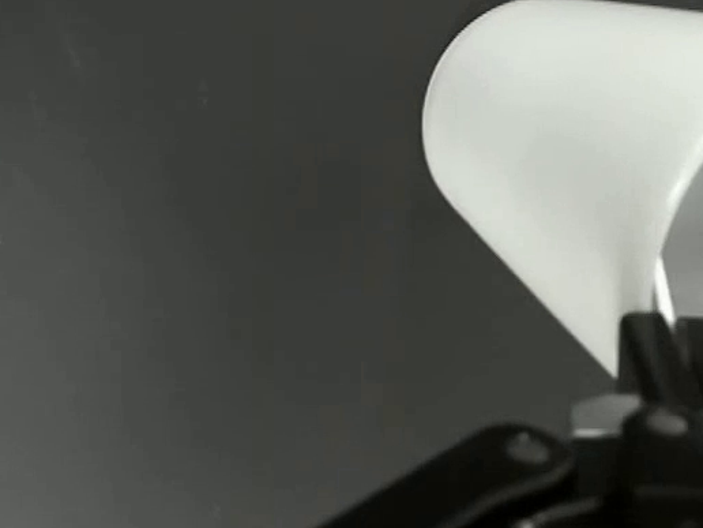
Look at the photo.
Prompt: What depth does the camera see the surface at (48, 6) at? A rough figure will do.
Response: Roughly 0.25 meters

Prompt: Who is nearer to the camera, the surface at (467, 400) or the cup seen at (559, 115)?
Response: The cup seen at (559, 115)

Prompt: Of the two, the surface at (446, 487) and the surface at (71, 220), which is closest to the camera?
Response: The surface at (446, 487)

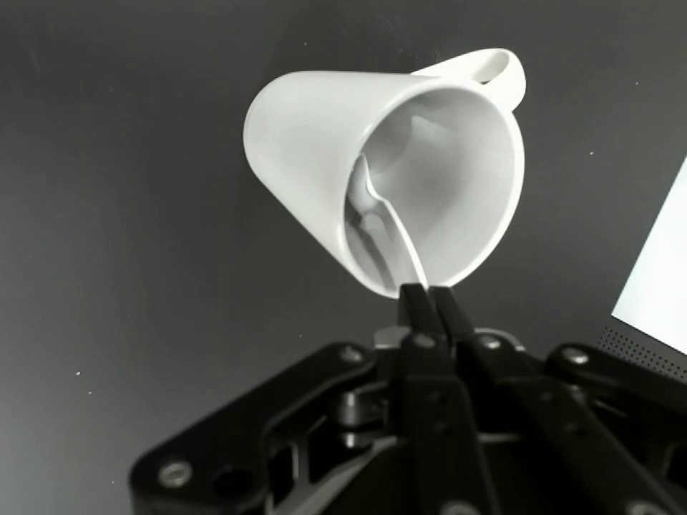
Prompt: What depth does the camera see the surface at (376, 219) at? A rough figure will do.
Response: Roughly 0.20 meters

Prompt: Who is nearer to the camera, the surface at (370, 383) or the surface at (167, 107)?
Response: The surface at (370, 383)

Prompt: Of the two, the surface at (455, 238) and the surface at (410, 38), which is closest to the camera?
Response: The surface at (455, 238)

